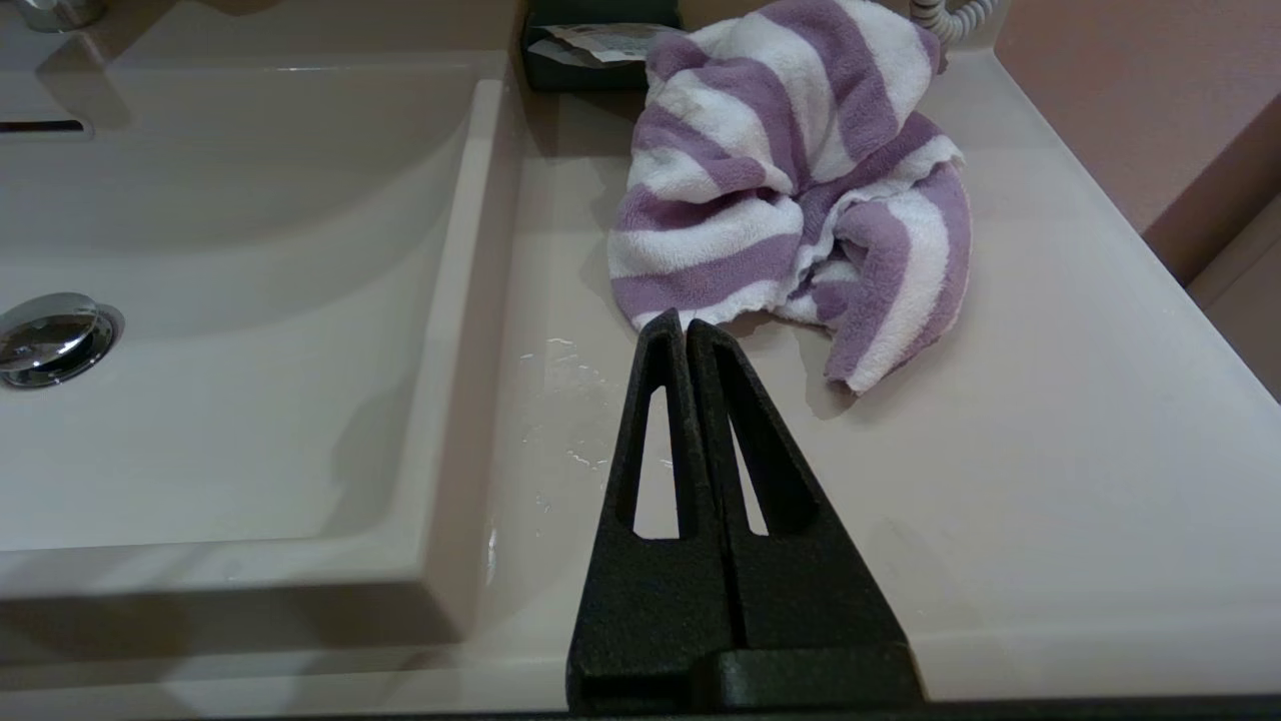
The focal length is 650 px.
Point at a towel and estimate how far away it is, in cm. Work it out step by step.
Location: (794, 211)
Endpoints: (633, 147), (968, 219)
Size in the image = √((968 - 633)² + (219 - 147)²) = 343 px
Physical size ≈ 16.5 cm
Distance from the camera = focal length × physical size / size in the image = 650 × 16.5 / 343 = 31.3 cm
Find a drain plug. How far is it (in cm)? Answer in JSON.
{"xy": [60, 331], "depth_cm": 38.9}
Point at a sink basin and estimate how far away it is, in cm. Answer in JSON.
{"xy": [268, 203], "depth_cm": 41.7}
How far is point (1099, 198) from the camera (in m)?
0.37
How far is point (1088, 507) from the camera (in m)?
0.26
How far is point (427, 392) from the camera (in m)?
0.24
